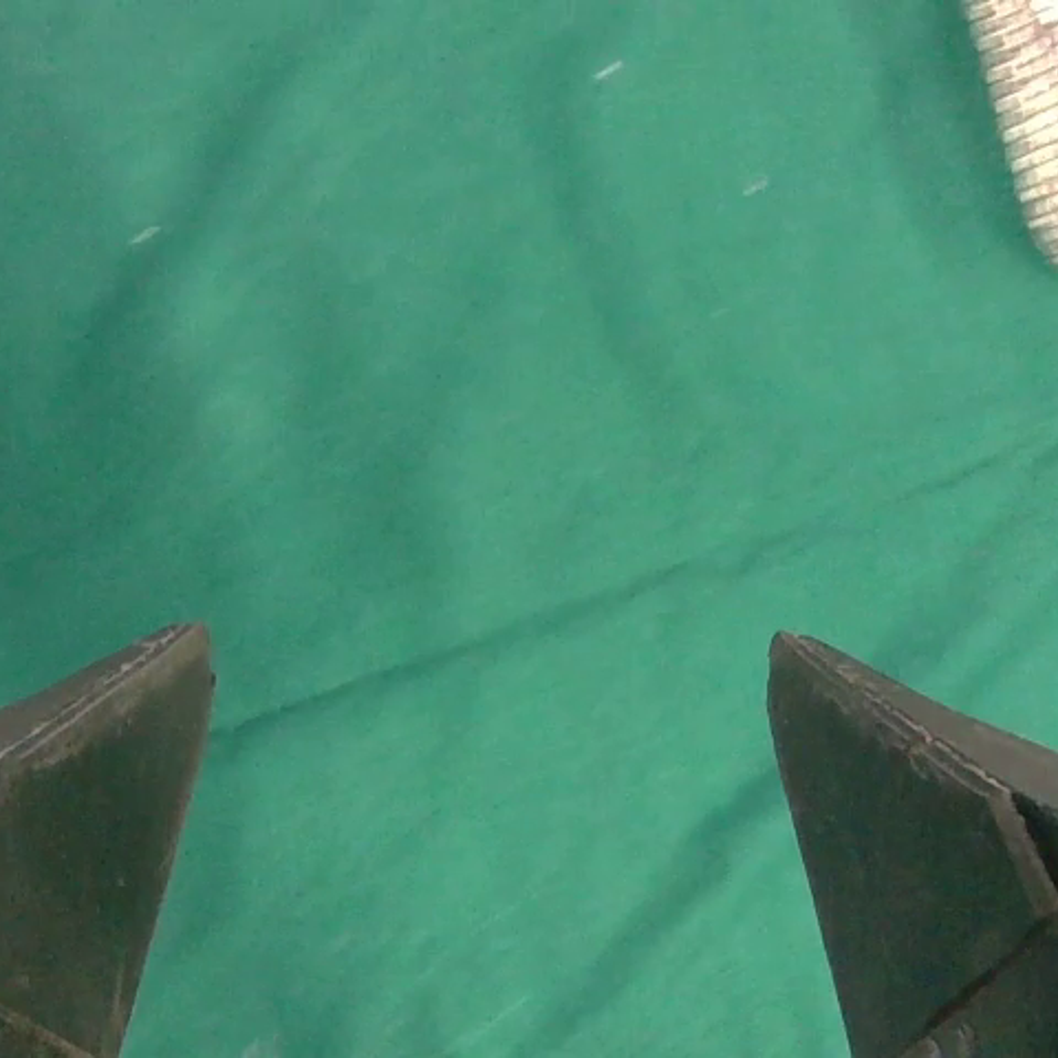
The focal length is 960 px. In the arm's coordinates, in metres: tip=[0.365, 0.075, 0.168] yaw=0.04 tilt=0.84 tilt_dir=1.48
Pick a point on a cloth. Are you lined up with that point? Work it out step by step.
Cloth: pixel (499, 347)
Spot straight below the gripper: (427, 573)
Gap right in the picture ≈ 0.023 m
Gap up in the picture ≈ 0.070 m
Picture right, in the arm's axes = (cos(yaw), sin(yaw)) = (cos(0.04), sin(0.04)) = (0.999, 0.040)
Picture up, in the arm's axes = (-sin(yaw), cos(yaw)) = (-0.040, 0.999)
Move = gap right × picture right + gap up × picture up = 0.023 × (0.999, 0.040) + 0.070 × (-0.040, 0.999) = (0.020, 0.071) m
New position = tip + move = (0.365, 0.075) + (0.020, 0.071) = (0.385, 0.146) m
Length of the move = √(0.020² + 0.071²) = 0.074 m
Lined up (within 0.02 m)? 0.074 ≥ 0.02, so no
